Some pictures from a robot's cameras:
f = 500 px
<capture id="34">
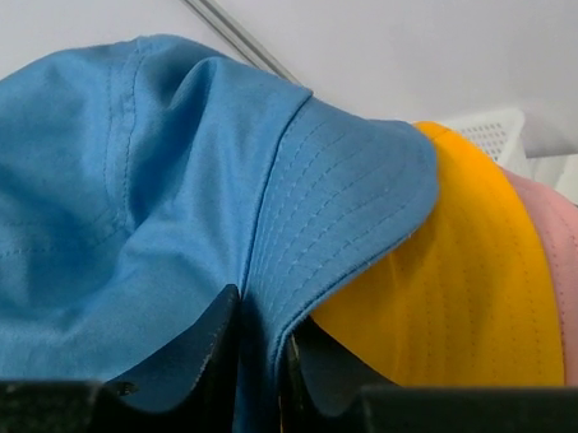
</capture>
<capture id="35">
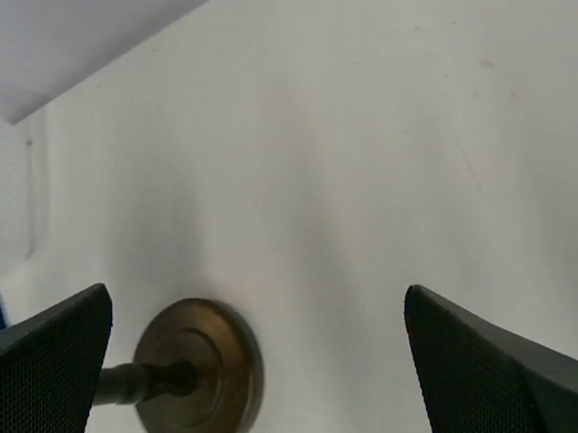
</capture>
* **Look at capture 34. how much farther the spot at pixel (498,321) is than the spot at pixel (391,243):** 3 centimetres.
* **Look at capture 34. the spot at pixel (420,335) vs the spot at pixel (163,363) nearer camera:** The spot at pixel (163,363).
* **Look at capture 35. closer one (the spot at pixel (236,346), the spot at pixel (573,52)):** The spot at pixel (573,52).
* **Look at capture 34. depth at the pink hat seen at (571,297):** 16 centimetres.
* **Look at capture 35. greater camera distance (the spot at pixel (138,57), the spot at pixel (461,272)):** The spot at pixel (138,57).
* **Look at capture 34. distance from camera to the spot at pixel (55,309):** 16 centimetres.
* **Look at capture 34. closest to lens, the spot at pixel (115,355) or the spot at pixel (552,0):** The spot at pixel (115,355).
